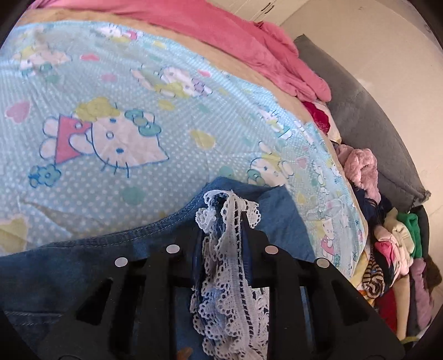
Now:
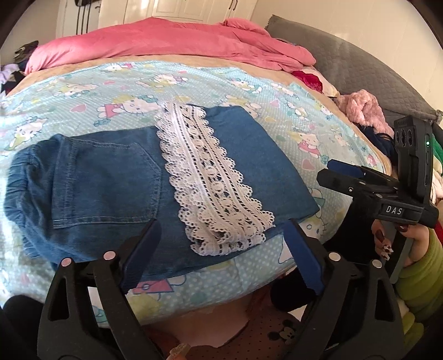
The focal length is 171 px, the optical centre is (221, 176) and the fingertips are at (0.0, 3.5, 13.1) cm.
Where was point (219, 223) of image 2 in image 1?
out of view
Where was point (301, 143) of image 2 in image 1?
[323, 240]
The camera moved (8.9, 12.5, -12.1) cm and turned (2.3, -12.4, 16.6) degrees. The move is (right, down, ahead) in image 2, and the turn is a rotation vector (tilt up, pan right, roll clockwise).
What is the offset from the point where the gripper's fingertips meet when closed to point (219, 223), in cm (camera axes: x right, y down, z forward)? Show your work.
In image 1: out of view, so can't triangulate
Depth by eye ~ 14.1 cm
Right of the camera = (x - centre x) * depth / focal length = (219 - 221) * 14.1 / 171 = -0.2 cm
Down from the camera = (y - centre y) * depth / focal length = (223 - 176) * 14.1 / 171 = 3.9 cm
Offset = (right, down, depth) - fingertips = (-0.2, 3.9, 14.1) - (0.0, 3.5, 13.1) = (-0.2, 0.4, 1.0) cm
Between the fingers? maybe
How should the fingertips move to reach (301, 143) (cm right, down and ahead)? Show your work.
In image 1: (323, 240)
Lens distortion: too large to triangulate
Depth by eye ~ 31.8 cm
Right of the camera ~ 16.3 cm
Down from the camera ~ -6.8 cm
Offset = (right, down, depth) - fingertips = (16.3, -6.8, 31.8) - (0.0, 3.5, 13.1) = (16.3, -10.3, 18.7) cm
Between the fingers? no
